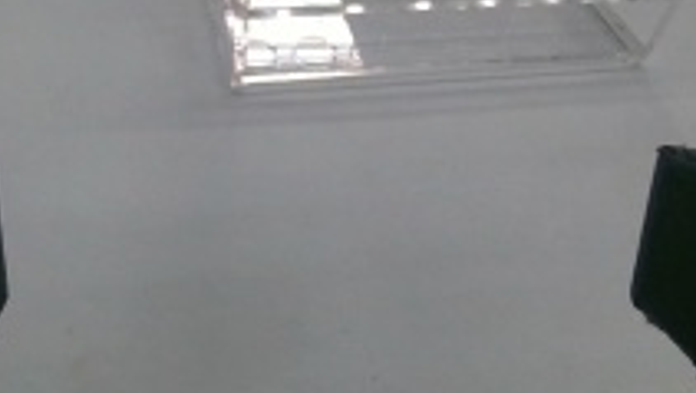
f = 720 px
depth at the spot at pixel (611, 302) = 20.4 centimetres
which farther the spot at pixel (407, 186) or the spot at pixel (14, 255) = the spot at pixel (407, 186)
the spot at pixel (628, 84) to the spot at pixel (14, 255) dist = 21.5 centimetres
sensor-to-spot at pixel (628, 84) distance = 27.1 centimetres
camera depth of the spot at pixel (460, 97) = 25.1 centimetres
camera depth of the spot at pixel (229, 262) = 19.0 centimetres
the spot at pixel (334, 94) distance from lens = 24.2 centimetres
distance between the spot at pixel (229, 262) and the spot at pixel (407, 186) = 6.1 centimetres
